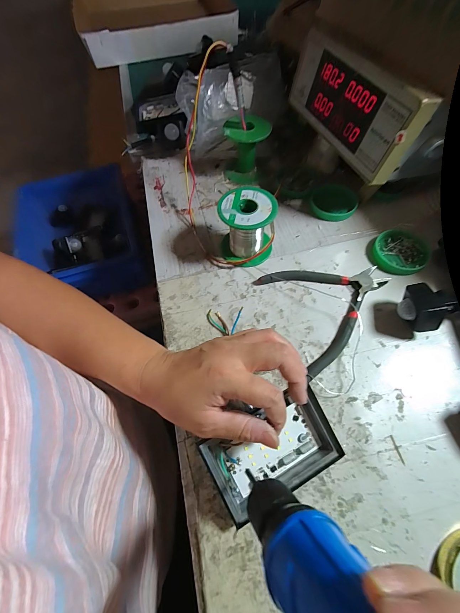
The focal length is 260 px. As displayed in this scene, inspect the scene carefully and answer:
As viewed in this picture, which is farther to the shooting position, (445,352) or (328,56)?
(328,56)

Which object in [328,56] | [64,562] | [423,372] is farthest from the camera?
[328,56]

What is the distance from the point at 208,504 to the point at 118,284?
0.514m

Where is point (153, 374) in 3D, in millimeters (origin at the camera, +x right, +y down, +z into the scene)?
(-64, 57, 219)

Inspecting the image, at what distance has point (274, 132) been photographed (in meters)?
0.468

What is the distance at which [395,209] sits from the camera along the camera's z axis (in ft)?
1.254

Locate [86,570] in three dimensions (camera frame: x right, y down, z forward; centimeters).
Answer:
(-8.5, 15.6, 15.5)

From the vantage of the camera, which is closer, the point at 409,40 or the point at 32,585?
the point at 32,585

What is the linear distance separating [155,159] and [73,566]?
1.697 ft

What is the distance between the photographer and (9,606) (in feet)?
0.385

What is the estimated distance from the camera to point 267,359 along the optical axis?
8.25 inches

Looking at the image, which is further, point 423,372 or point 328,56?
point 328,56

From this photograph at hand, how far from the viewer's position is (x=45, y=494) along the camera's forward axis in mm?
155

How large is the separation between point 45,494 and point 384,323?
0.336 m

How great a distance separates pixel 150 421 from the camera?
39.3 cm

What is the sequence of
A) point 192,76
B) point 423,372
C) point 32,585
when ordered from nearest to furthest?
point 32,585
point 423,372
point 192,76

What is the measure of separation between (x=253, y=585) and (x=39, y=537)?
0.165m

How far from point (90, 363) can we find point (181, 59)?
0.755m

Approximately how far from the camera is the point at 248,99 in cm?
42.5

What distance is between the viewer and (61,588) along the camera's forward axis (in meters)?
0.138

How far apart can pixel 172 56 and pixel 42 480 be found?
32.97 inches

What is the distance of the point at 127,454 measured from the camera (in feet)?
0.780

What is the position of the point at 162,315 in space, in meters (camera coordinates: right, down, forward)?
(-0.082, 0.011, 0.318)
